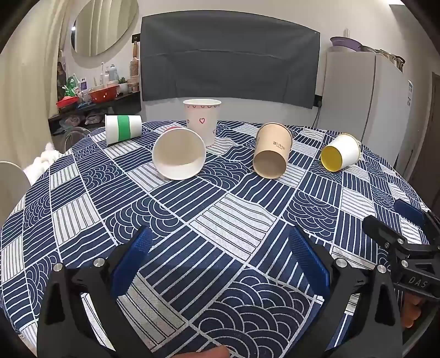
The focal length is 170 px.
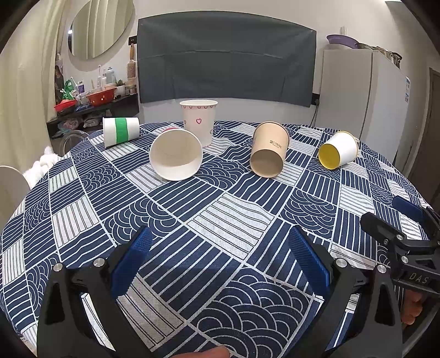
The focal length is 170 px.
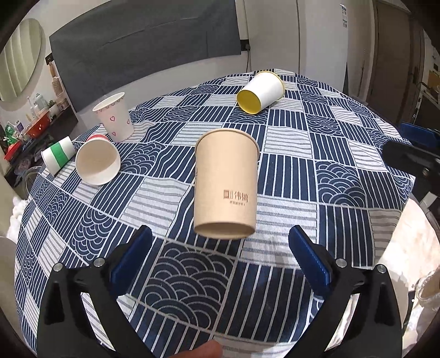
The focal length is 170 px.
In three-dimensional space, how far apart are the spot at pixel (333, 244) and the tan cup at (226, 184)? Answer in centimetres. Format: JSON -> {"value_cm": 12.4}
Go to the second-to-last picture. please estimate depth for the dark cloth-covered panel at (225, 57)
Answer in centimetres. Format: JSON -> {"value_cm": 80.7}
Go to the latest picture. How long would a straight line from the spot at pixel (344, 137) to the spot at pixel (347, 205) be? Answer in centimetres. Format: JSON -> {"value_cm": 14.8}
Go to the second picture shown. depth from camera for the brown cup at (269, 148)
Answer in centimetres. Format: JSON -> {"value_cm": 22.5}
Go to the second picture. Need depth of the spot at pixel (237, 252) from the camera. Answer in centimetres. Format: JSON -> {"value_cm": 14.8}
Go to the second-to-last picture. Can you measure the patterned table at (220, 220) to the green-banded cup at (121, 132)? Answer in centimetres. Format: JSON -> {"value_cm": 30.6}
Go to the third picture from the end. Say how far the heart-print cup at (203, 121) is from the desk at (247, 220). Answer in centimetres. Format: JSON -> {"value_cm": 19.9}
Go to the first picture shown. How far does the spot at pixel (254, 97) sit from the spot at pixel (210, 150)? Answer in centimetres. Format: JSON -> {"value_cm": 81.0}
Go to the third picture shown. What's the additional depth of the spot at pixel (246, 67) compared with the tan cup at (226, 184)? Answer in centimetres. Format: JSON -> {"value_cm": 88.3}
